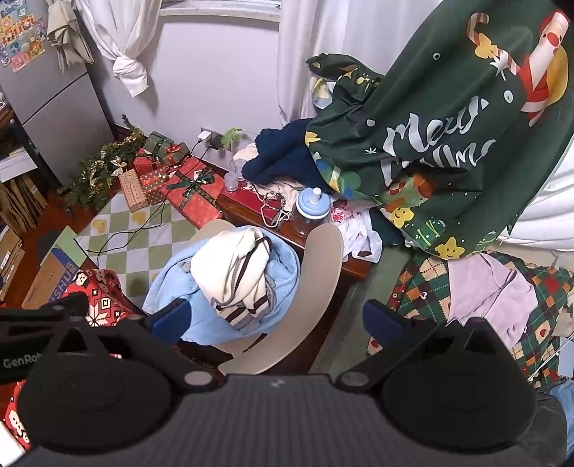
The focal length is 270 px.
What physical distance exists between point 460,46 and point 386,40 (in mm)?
165

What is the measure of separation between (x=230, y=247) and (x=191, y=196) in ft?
2.352

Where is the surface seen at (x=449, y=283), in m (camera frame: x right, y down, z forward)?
(0.475, 0.128, 0.634)

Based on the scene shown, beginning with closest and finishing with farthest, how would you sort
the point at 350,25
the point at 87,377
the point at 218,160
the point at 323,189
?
the point at 87,377
the point at 350,25
the point at 323,189
the point at 218,160

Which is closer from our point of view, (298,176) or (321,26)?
(321,26)

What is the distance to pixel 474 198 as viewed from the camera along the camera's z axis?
0.485 meters

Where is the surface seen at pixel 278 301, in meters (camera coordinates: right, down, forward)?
(-0.003, 0.167, 0.686)

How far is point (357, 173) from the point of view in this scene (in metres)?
0.587

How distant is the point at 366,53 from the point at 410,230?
1.492 ft

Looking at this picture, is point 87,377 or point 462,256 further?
point 462,256

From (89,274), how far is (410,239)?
1033 mm

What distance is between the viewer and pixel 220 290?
0.611 metres

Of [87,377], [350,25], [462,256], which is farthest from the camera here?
[462,256]

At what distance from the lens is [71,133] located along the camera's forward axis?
1230 mm

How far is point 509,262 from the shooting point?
2.025 ft

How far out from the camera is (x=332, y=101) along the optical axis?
2.008 feet

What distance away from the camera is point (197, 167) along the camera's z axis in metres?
1.316

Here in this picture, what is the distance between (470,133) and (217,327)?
692 mm

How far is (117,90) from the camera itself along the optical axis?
1105 mm

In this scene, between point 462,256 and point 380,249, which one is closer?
point 462,256

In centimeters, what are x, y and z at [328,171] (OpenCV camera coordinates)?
(12.1, -16.3, 63.7)

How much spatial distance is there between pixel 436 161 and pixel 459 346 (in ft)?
1.610

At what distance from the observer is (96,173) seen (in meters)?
1.456
